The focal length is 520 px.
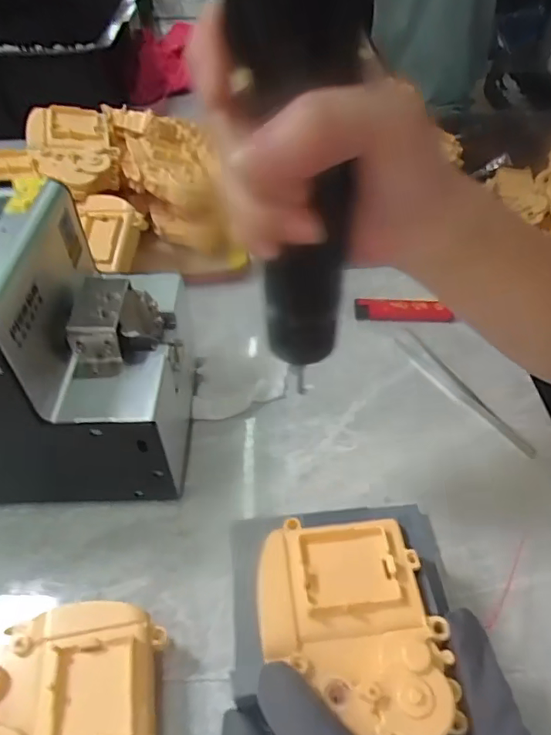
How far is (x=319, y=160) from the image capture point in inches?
6.25

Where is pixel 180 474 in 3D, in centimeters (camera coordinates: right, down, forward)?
(-6.0, 6.8, 32.9)

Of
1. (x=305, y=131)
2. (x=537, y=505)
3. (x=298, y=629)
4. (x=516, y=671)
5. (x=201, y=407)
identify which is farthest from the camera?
(x=201, y=407)

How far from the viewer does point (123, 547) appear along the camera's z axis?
0.297 meters

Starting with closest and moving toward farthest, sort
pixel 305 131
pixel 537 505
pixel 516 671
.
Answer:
pixel 305 131
pixel 516 671
pixel 537 505

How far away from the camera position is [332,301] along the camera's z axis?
0.219 m

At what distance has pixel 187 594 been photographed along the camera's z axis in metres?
0.277

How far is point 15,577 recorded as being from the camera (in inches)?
11.35

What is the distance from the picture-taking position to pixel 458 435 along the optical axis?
34.4cm

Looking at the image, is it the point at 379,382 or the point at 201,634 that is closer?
the point at 201,634

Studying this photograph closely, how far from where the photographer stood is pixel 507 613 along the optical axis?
268 mm

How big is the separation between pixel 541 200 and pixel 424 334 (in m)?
0.611

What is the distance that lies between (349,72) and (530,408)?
0.829 ft

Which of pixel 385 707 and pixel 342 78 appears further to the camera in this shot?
pixel 342 78

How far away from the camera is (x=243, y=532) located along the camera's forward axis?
11.69 inches

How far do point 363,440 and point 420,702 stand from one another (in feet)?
0.572

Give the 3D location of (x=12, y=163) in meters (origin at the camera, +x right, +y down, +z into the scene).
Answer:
(-0.241, -0.187, 0.474)

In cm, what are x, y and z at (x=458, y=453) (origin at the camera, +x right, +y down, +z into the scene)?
(11.8, 5.6, 33.5)

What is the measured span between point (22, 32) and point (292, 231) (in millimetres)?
1209

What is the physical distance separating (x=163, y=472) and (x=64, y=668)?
0.101 m

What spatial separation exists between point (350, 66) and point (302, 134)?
0.084 meters

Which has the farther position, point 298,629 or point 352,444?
point 352,444

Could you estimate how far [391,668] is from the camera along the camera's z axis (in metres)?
0.195
